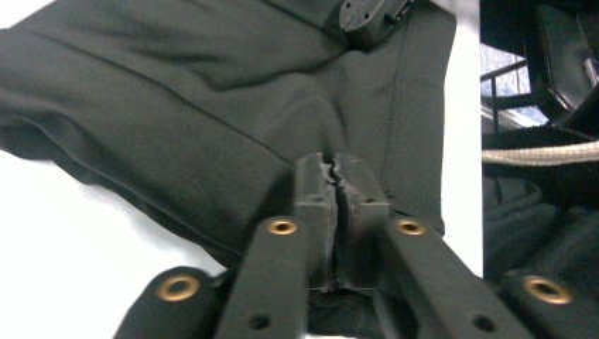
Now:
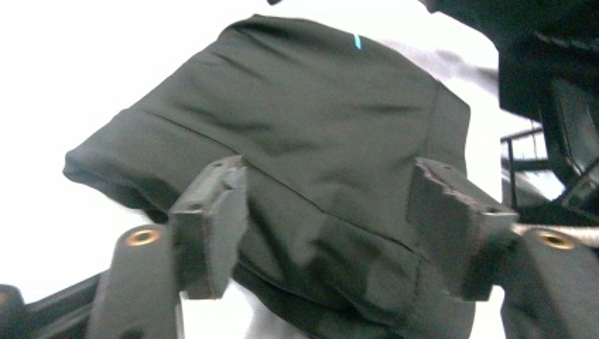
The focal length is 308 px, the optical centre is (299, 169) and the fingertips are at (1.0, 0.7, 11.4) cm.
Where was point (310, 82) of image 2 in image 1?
[260, 5]
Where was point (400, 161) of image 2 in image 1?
[371, 95]
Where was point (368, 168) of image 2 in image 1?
[336, 104]
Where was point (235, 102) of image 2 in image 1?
[166, 27]
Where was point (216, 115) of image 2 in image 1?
[142, 42]
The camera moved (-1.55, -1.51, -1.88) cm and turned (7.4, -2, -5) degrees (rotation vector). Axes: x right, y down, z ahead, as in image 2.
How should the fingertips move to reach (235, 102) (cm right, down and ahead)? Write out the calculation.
In image 1: (166, 27)
Lens distortion: small
Corrected for the turn = (166, 27) rotated by (-7.4, 2, 5) degrees = (195, 65)
Shift in x = 195 - 235 = -40 px
Pixels from centre = 195 - 299 = -104 px
Depth = (focal length · move right - pixels from centre · move ahead) / shift = (308 · (-1.55) - (-104) · (-1.88)) / (-40) = (-477.4 - 195.52) / (-40) = -672.92 / (-40) = 16.8 cm
Right of the camera = (x - centre x) · depth / focal length = (235 - 299) · 16.8 / 308 = -3.5 cm
Down from the camera = (y - centre y) · depth / focal length = (102 - 169) · 16.8 / 308 = -3.7 cm
From the fingertips = (right, down, depth) - fingertips = (-3.5, -3.7, 16.8) - (1.0, 0.7, 11.4) = (-4.5, -4.4, 5.4) cm
If I closed now, would that point be between the fingertips? no
